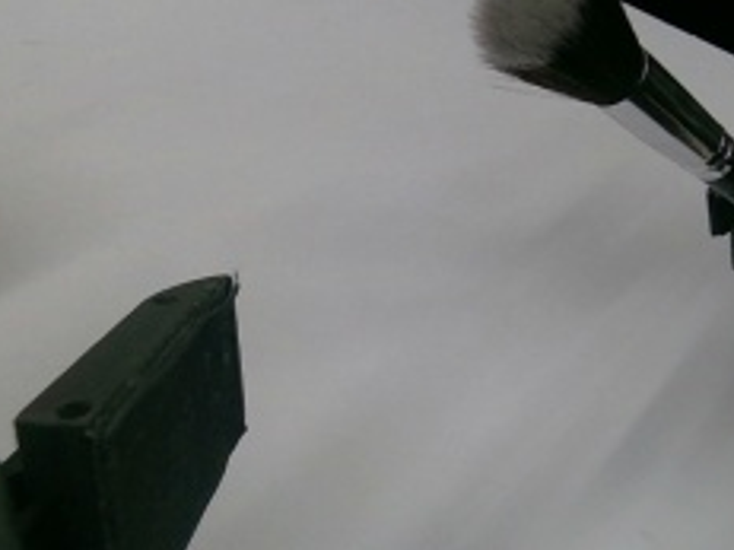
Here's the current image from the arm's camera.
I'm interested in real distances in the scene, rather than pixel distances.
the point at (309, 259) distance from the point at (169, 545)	18.6 centimeters.
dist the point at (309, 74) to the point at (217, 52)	4.8 centimeters.
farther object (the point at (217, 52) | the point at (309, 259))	The point at (217, 52).
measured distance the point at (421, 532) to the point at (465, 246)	12.5 centimeters.
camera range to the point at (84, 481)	6.6 centimeters.
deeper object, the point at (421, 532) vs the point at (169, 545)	The point at (421, 532).
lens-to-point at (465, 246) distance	27.9 centimeters.
